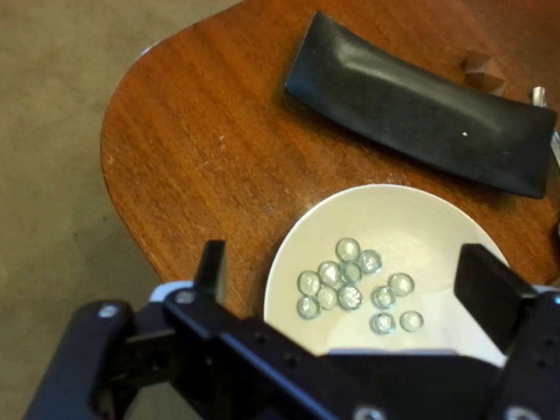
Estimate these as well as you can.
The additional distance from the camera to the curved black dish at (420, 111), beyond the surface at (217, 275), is 28.9cm.
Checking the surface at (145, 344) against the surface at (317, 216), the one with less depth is the surface at (145, 344).
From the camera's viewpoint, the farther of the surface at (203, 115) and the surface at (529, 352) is the surface at (203, 115).
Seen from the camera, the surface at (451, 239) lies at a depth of 38.8cm.
